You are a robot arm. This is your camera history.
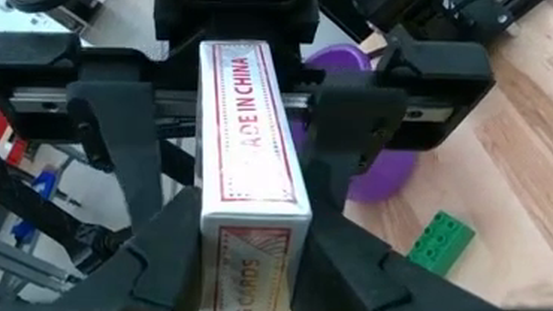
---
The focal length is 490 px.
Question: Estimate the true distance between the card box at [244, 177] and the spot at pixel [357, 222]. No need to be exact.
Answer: 0.53 metres

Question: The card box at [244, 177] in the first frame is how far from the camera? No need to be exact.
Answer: 0.09 metres

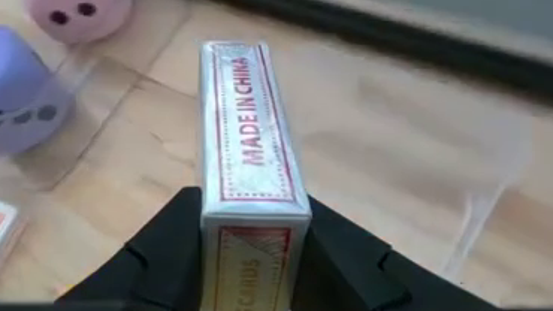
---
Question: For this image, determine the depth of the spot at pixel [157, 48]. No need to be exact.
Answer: 0.43 metres

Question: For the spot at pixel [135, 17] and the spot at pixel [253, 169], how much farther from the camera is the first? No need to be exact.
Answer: 0.36 metres

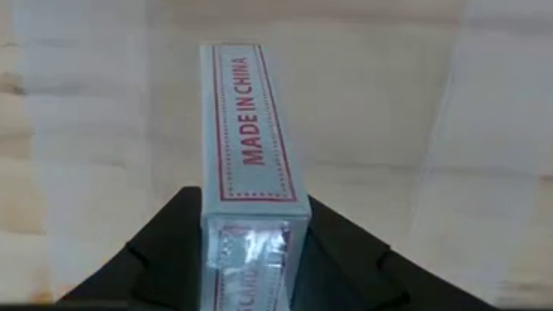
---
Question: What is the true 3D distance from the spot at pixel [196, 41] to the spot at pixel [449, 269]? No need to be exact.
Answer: 0.16 metres

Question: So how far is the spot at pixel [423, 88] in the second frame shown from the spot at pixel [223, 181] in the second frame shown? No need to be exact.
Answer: 0.30 metres

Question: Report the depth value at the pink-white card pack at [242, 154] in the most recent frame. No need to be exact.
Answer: 0.09 metres

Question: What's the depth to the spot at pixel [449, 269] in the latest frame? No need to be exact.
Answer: 0.25 metres

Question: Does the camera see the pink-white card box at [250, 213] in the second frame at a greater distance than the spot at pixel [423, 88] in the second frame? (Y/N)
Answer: N

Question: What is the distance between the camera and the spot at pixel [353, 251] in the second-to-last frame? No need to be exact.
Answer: 0.08 metres

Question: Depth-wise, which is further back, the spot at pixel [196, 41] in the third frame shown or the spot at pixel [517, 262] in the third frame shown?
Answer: the spot at pixel [517, 262] in the third frame shown

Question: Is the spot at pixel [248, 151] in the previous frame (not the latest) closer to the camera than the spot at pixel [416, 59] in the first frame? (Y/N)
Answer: Y

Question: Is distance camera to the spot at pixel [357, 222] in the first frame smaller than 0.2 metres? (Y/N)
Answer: N

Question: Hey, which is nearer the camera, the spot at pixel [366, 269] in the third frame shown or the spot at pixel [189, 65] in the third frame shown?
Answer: the spot at pixel [366, 269] in the third frame shown

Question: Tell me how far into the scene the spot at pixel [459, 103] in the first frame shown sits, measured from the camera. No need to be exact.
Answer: 0.19 metres

